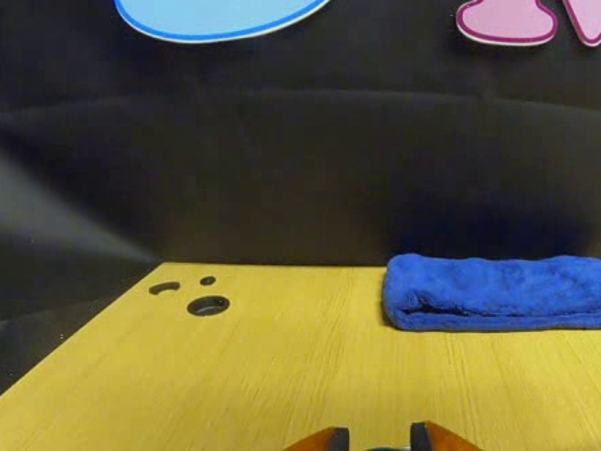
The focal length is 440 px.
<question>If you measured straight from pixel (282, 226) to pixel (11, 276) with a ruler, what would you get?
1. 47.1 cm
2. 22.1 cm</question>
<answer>1.</answer>
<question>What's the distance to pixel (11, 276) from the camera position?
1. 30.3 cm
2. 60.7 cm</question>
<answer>2.</answer>
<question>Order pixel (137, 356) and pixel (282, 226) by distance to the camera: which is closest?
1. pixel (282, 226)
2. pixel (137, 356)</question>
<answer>2.</answer>
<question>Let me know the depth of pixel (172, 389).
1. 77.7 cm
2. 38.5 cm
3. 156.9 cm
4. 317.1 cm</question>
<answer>2.</answer>
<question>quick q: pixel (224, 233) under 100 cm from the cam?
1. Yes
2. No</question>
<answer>1.</answer>
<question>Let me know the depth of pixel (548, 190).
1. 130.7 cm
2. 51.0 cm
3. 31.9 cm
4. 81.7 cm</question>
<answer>2.</answer>
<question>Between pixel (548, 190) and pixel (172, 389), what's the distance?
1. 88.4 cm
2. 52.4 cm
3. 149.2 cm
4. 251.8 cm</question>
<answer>2.</answer>
